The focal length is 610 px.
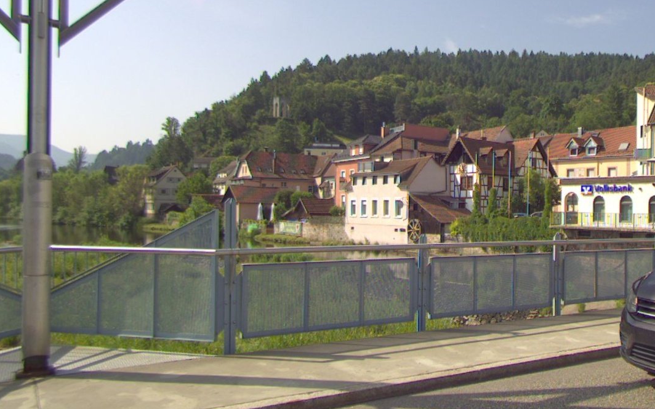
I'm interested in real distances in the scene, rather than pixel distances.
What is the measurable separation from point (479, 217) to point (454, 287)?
52194 mm

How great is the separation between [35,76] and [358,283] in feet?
11.8

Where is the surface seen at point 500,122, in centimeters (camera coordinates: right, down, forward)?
(2235, -1020, 7545)

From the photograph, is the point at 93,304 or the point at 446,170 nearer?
the point at 93,304

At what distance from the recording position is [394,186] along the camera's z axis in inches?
2738

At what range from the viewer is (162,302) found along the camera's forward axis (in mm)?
6312

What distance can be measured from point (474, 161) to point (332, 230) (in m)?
26.0

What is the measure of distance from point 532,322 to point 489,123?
52.2 metres

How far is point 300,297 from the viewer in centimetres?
655

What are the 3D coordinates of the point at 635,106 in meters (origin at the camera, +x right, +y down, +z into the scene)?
(32.63, -10.04, 60.04)

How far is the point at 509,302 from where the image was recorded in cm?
779

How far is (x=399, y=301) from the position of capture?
7.05 meters

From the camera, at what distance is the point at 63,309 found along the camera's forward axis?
676 cm

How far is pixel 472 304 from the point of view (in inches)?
297

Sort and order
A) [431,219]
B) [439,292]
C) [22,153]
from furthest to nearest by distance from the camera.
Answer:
[431,219]
[439,292]
[22,153]

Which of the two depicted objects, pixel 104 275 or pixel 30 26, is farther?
pixel 104 275

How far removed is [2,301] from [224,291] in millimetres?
2235

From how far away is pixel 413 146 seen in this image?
77344 millimetres

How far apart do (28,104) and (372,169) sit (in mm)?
67839

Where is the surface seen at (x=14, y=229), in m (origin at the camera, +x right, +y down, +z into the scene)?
(-2.54, 0.20, 5.51)

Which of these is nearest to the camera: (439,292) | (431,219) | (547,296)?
(439,292)

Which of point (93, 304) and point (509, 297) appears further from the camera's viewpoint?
point (509, 297)

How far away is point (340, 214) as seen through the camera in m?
79.0
